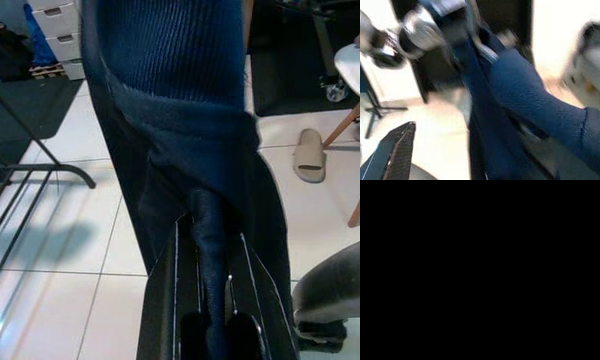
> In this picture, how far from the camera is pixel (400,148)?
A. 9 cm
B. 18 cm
A
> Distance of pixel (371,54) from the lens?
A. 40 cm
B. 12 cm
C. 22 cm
A
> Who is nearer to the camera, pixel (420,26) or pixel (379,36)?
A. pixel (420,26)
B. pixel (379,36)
A
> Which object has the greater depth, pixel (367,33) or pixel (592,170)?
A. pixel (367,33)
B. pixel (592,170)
A
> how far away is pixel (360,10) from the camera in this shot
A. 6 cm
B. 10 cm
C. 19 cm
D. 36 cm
D
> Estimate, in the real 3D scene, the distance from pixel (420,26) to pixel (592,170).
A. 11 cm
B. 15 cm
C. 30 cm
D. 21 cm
C
